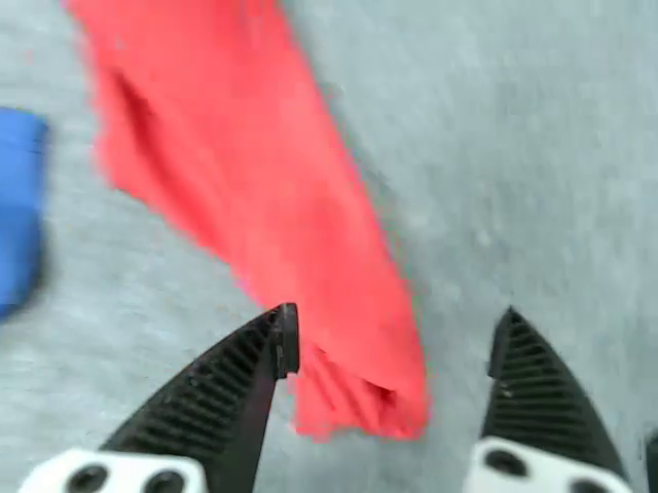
### Need depth of the red shirt @ x=258, y=186 from the camera.
29.1 centimetres

### Depth of the surface at x=43, y=375 from the viewer?
28.3 centimetres

### I'm wondering how far the red shirt @ x=258, y=186 is from the surface at x=547, y=183.
18.8 centimetres

### Camera distance of the surface at x=334, y=111?
29.5 centimetres

### the depth at the surface at x=529, y=115?
30.3 centimetres

### Camera-to-surface at x=433, y=179 range?
29.9 centimetres

### what is distance of the surface at x=66, y=391 to the camera
28.5 centimetres

